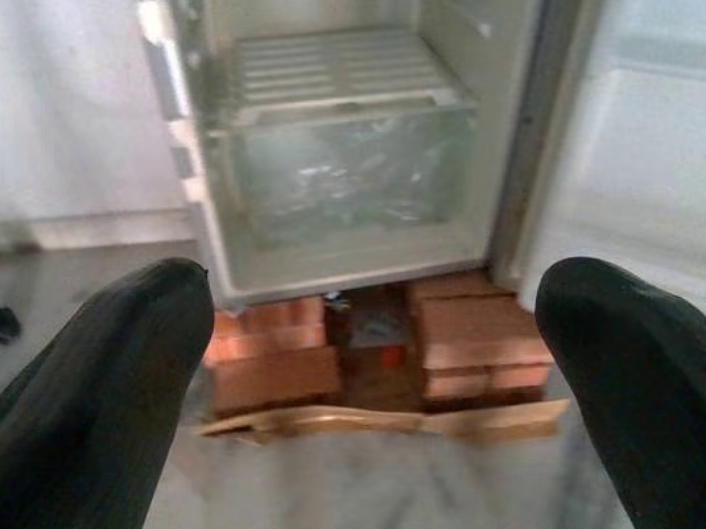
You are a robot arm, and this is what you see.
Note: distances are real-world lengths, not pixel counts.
Q1. Quick check: how far is the spot at pixel (209, 305) from the spot at pixel (221, 523)? A rough figure will do.
A1. About 796 millimetres

Q2. Is it the spot at pixel (665, 409) or the spot at pixel (24, 16) that's farther from the camera?
A2. The spot at pixel (24, 16)

Q3. Would you say the spot at pixel (211, 466) or the spot at pixel (209, 305) is farther from the camera?
A3. The spot at pixel (211, 466)

Q4. From where this photo was taken, how far away is the spot at pixel (523, 66)? A rough figure will do.
A4. About 628 millimetres

Q5. Estimate depth: the spot at pixel (247, 170). A rough figure will do.
A5. About 770 millimetres

Q6. The spot at pixel (221, 523) — depth? A rough figure will do.
A6. About 787 millimetres

